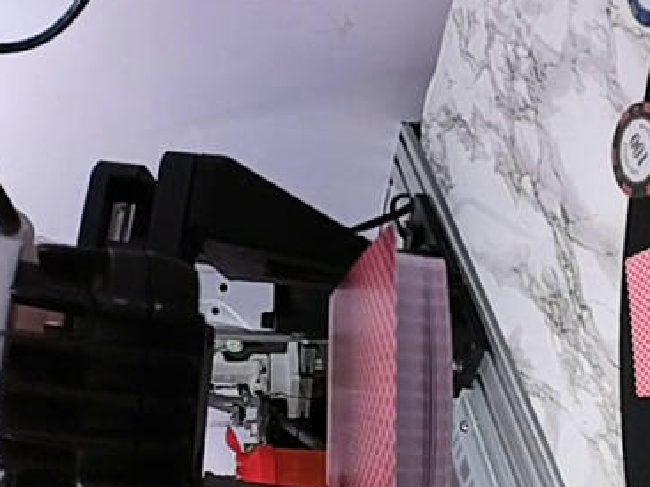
point (514, 372) vs point (147, 110) closest: point (514, 372)
point (66, 239) distance to camera (cm): 74.2
point (411, 227) z-depth (cm): 55.9
point (427, 177)–point (50, 22) distance (cm): 41.6
point (372, 177) depth value (cm): 70.9
distance point (514, 372) to point (411, 227) (cm): 21.9
